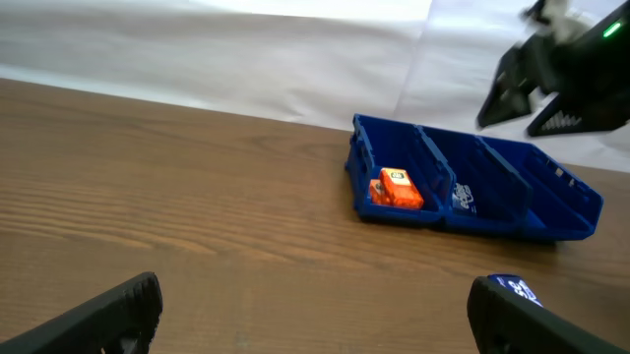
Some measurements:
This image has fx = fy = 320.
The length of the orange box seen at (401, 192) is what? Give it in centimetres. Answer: 6.1 cm
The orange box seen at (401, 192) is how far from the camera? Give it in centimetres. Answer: 38.2 cm
